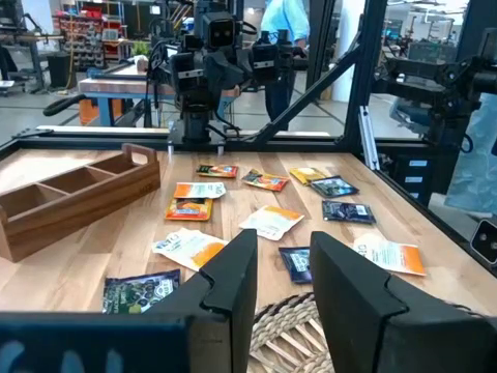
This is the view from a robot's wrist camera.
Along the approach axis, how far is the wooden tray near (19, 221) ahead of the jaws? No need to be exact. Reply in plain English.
233 millimetres or so.
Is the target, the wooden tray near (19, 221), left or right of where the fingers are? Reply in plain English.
Easy: left.
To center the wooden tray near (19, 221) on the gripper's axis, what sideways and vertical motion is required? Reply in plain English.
Move 274 millimetres left and 102 millimetres down.
